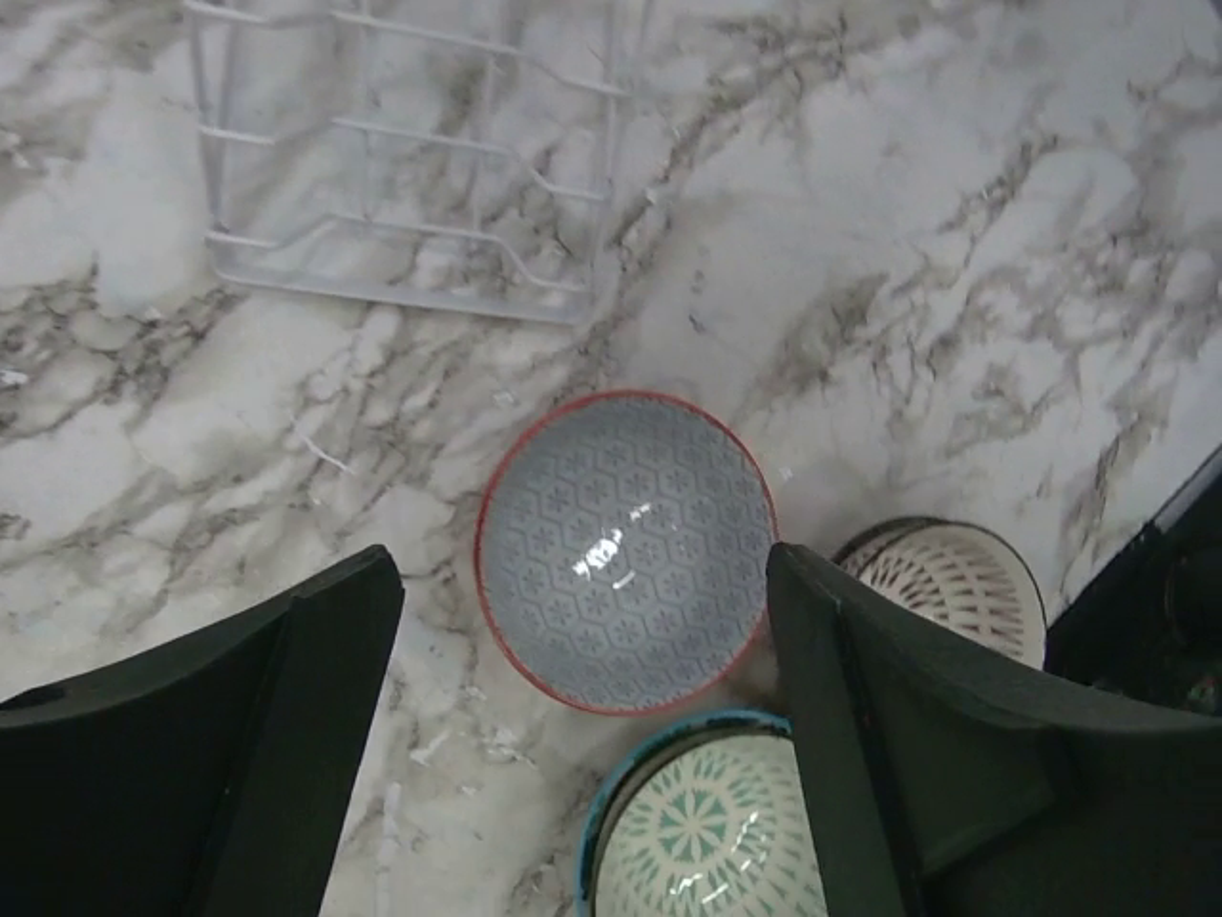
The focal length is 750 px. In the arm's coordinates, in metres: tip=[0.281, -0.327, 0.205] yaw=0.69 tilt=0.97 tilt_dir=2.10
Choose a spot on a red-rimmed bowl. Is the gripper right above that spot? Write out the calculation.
Red-rimmed bowl: pixel (625, 533)
Where the gripper would land: (515, 544)
Error right in the image ≈ 0.043 m
Error up in the image ≈ 0.003 m
Image right, in the arm's axes = (cos(yaw), sin(yaw)) = (cos(0.69), sin(0.69)) = (0.771, 0.637)
Image up, in the arm's axes = (-sin(yaw), cos(yaw)) = (-0.637, 0.771)
Move = error right × image right + error up × image up = 0.043 × (0.771, 0.637) + 0.003 × (-0.637, 0.771) = (0.031, 0.030) m
Target = tip + move = (0.281, -0.327) + (0.031, 0.030) = (0.312, -0.297) m
Length of the move = √(0.031² + 0.030²) = 0.043 m
Lined up (within 0.02 m)? 0.043 ≥ 0.02, so no
